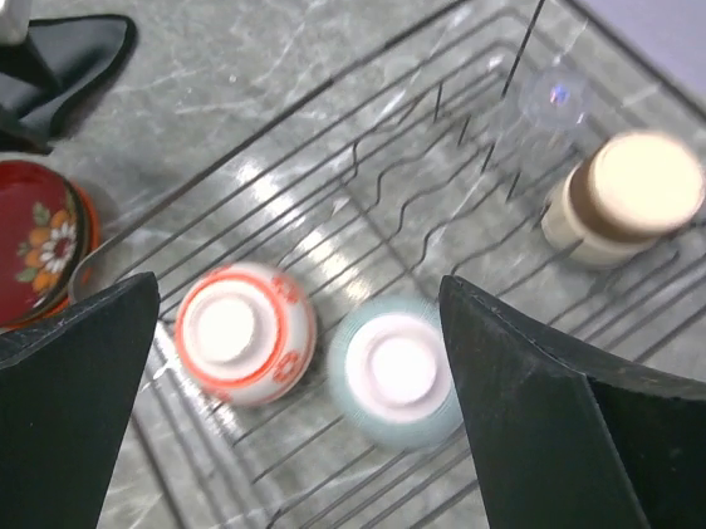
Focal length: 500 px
(1) Quick one: is the glossy red floral bowl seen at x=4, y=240 leftward of the tool tip? Yes or no?
Solution: yes
(2) Do you need to move left to be aligned with the tan cup? Yes or no?
Solution: no
(3) What is the remaining forward travel for the fingers to reach the tan cup? [cm]
Solution: 12.9 cm ahead.
(4) Estimate how much forward motion is left before the fingertips draw level with the glossy red floral bowl. [cm]
Solution: Estimated 19.3 cm.
